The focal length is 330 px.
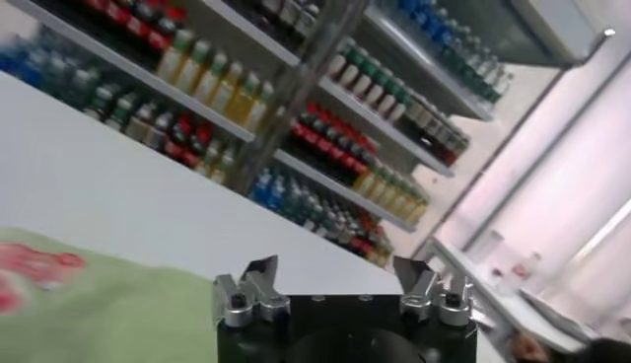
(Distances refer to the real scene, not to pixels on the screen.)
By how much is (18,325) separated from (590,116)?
3.22m

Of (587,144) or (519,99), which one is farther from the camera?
(587,144)

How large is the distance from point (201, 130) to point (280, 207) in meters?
0.48

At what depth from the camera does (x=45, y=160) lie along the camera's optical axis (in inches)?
13.69

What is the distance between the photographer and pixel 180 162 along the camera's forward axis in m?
1.33

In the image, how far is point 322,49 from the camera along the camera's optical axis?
1.21m

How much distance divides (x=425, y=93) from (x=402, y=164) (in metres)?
0.43

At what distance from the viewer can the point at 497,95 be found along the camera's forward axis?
5.361 feet

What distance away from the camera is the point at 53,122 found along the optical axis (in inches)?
16.32

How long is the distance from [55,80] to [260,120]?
727mm

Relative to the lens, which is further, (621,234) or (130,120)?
(621,234)

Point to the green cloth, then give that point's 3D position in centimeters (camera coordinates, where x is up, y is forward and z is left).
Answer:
[108, 312], at (-9.5, 24.5, 15.7)

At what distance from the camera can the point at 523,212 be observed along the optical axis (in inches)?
103.51

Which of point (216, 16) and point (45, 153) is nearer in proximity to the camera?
point (45, 153)

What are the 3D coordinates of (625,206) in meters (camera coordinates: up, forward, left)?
(-0.160, 2.601, -2.500)

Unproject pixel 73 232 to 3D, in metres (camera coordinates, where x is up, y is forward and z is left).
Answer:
(-0.041, 0.291, 0.219)

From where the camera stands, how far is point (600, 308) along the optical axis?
2786mm

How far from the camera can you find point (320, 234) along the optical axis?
159.4cm
